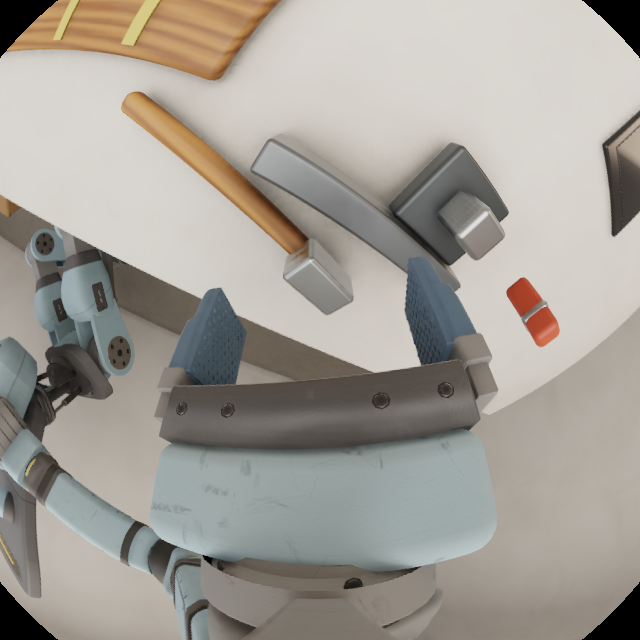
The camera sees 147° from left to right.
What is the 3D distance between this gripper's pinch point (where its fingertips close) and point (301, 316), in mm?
204

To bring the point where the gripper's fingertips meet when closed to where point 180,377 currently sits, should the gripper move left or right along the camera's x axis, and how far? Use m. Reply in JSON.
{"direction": "left", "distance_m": 0.053}

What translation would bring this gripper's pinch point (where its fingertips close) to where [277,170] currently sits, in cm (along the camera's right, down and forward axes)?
(-2.8, -9.1, 1.7)

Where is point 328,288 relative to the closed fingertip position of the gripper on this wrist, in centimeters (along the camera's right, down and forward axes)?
(0.9, -1.7, 8.8)

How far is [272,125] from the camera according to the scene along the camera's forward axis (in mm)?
163

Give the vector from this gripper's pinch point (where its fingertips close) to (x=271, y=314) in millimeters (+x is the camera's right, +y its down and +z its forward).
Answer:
(-63, 4, 199)

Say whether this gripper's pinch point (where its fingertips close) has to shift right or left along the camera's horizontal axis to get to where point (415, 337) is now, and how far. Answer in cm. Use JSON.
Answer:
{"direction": "right", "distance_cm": 4.9}

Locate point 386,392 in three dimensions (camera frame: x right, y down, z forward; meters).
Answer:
(0.017, 0.019, 0.062)

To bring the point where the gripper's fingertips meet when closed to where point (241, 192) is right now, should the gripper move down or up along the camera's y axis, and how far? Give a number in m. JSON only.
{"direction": "up", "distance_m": 0.093}

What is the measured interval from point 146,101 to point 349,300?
260 mm

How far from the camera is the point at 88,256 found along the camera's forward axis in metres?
0.493

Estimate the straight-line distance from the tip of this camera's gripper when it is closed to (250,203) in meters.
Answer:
0.116

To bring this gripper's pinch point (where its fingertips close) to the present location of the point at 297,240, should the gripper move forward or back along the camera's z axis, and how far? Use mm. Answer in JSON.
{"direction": "forward", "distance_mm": 84}

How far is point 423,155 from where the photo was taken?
0.586 ft

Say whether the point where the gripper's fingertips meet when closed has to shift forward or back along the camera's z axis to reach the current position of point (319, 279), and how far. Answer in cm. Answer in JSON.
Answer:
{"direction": "forward", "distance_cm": 8.1}

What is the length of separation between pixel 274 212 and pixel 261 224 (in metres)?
0.015

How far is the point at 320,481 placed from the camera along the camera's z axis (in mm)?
48

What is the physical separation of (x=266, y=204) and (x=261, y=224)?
0.018 metres

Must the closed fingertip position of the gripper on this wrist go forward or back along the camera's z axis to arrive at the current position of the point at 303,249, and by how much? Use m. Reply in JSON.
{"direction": "forward", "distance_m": 0.083}

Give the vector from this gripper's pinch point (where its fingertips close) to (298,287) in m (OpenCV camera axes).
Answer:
(-0.017, -0.018, 0.087)
